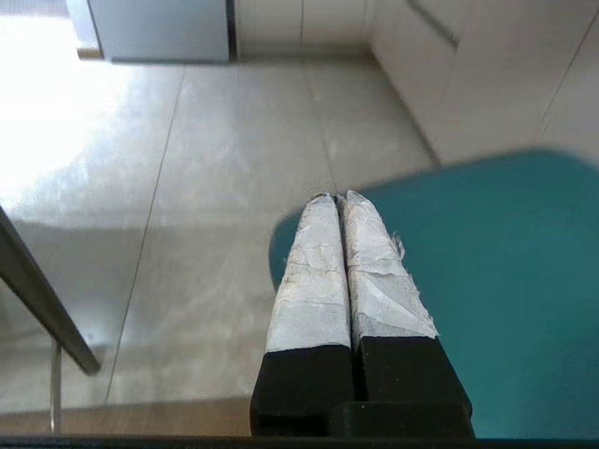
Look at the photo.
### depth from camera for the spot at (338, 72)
~2.09 metres

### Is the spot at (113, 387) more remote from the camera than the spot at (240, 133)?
no

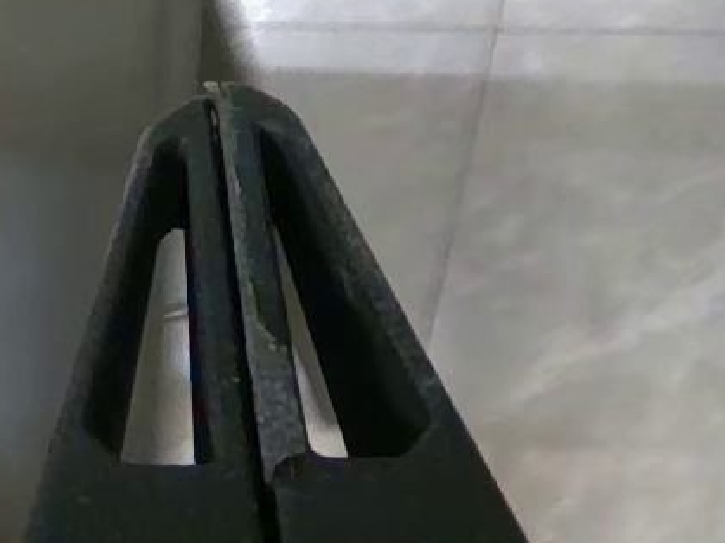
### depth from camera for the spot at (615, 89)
~1.13 metres

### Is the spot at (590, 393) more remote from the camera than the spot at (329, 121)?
no

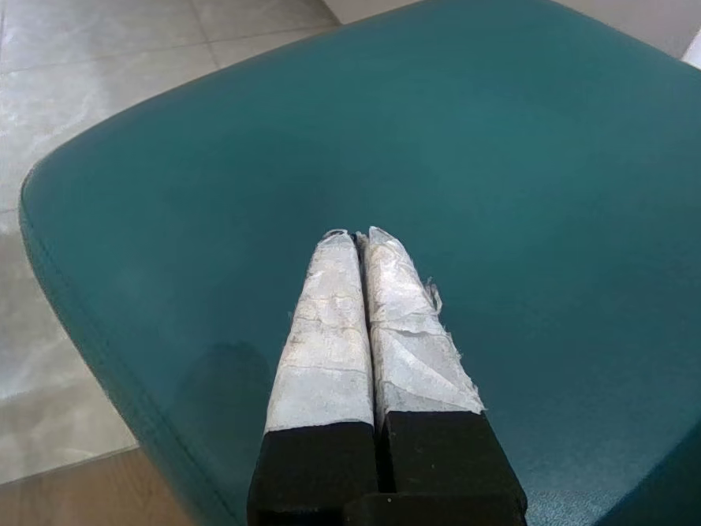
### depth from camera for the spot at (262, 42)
~1.55 metres

